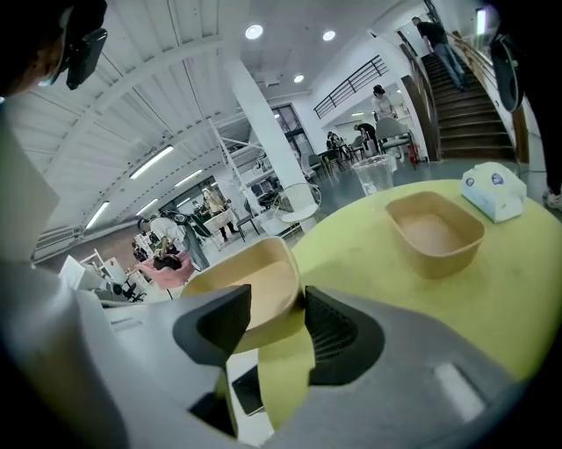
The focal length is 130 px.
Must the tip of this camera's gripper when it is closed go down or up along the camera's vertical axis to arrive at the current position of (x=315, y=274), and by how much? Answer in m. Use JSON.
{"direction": "down", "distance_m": 0.043}

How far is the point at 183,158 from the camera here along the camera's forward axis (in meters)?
3.431

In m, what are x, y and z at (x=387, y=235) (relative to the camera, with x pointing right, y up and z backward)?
(0.208, -0.026, -0.210)

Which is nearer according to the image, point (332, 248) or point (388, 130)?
point (332, 248)

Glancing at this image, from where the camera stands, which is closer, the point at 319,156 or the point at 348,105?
the point at 319,156

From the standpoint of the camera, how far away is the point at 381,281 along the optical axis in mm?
146

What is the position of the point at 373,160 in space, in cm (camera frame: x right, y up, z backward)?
(23.6, 15.3, -27.0)

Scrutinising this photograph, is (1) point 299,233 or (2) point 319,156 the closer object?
(1) point 299,233

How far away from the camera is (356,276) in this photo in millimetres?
176

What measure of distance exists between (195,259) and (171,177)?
4.026 metres

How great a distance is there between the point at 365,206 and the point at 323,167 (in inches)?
151.42

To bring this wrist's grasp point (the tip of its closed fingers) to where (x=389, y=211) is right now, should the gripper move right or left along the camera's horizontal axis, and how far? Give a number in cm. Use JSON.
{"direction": "right", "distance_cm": 21.8}

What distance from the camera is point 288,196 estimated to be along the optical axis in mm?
1725

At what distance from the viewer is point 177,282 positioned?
1590mm

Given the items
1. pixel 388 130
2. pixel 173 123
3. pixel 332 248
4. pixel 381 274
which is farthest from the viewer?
pixel 173 123

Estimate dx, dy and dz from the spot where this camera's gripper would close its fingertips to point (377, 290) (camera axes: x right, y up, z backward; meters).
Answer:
(0.137, -0.038, -0.033)

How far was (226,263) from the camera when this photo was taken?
156 mm

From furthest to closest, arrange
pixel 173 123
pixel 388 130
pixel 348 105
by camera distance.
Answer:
pixel 348 105, pixel 173 123, pixel 388 130

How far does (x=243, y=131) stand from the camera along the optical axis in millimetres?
1928

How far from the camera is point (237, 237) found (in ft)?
11.180

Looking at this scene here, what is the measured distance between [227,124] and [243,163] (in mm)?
868

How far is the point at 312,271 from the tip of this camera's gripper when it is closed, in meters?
0.155

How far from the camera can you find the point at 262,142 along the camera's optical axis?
1475 mm

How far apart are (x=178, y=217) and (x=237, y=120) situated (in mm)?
1623

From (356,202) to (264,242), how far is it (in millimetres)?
362

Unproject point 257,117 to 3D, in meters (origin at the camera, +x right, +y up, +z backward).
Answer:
(-0.252, 1.276, -1.359)

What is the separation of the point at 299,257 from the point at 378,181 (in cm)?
24.5
